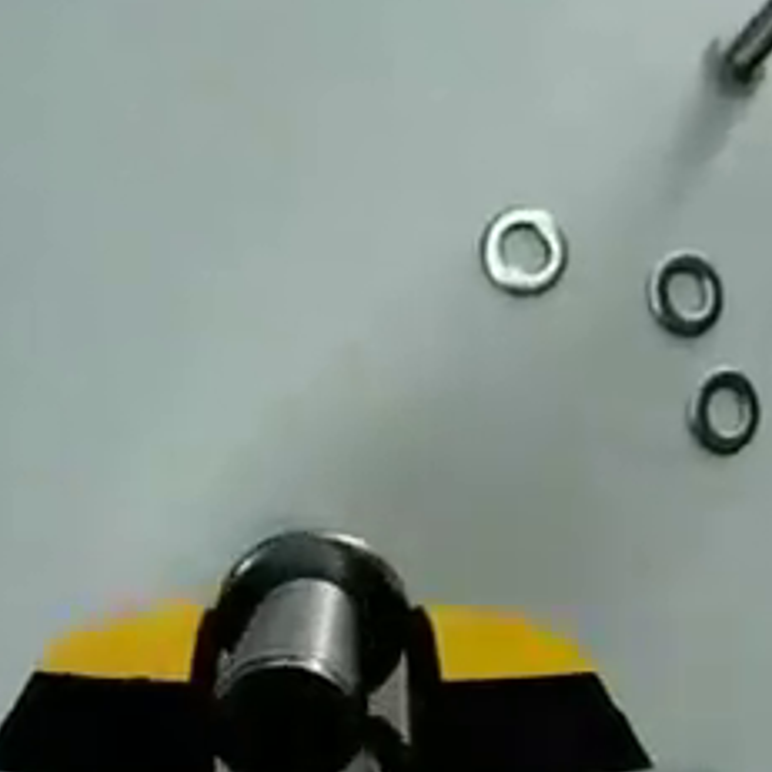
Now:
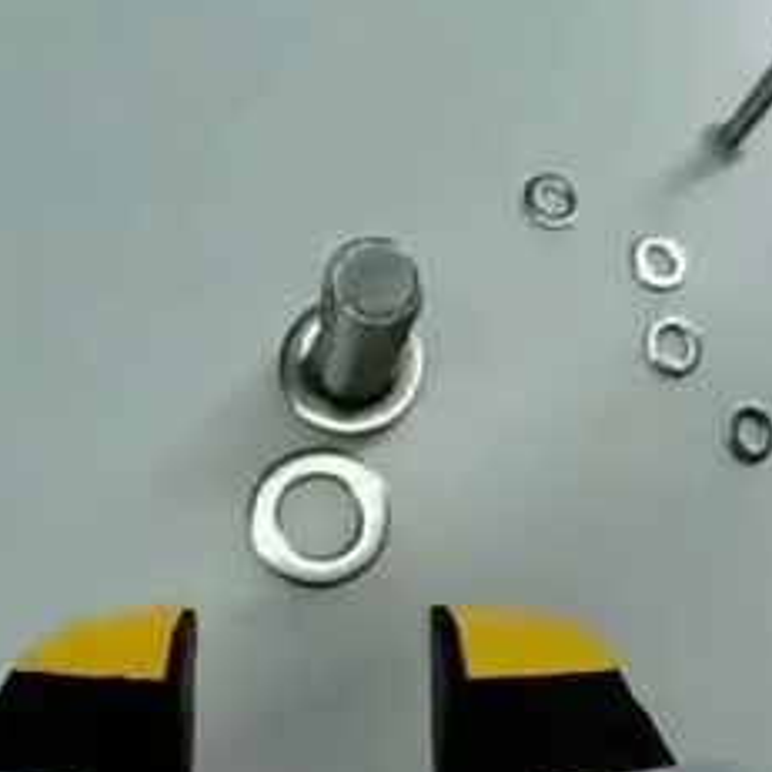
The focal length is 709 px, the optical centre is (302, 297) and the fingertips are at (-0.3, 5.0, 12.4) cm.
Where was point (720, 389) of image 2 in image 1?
out of view
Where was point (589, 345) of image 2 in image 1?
[616, 447]
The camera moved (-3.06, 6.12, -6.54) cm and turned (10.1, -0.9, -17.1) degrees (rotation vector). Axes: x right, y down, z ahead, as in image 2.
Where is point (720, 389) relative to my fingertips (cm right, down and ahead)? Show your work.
In image 1: out of view, so can't triangulate
Depth by eye ≈ 19.1 cm
Right of the camera ≈ 12.9 cm
Down from the camera ≈ 2.9 cm
From the fingertips = (right, down, depth) − fingertips = (12.9, 2.9, 19.1) − (-0.3, 5.0, 12.4) = (13.2, -2.1, 6.7) cm
If I closed now, would that point be between the fingertips? no
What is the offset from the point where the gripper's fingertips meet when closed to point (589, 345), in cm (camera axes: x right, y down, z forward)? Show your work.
In image 1: (616, 447)
Lens distortion: noticeable, but triangulation still works here
Corrected for the turn = (616, 447) rotated by (-10.1, 0.9, 17.1) degrees = (569, 680)
Disparity in y = 680 − 345 = 335 px
Pixels from centre = 680 − 297 = 383 px
Depth = (focal length × move down − pixels from centre × move ahead) ÷ disparity = (709 × 6.12 − 383 × (-6.54)) ÷ 335 = (4339.08 − (-2504.82)) ÷ 335 = 6843.9 ÷ 335 = 20.4 cm
Right of the camera ≈ 8.8 cm
Down from the camera ≈ 1.5 cm
From the fingertips = (right, down, depth) − fingertips = (8.8, 1.5, 20.4) − (-0.3, 5.0, 12.4) = (9.1, -3.5, 8.0) cm
If I closed now, would that point be between the fingertips? no
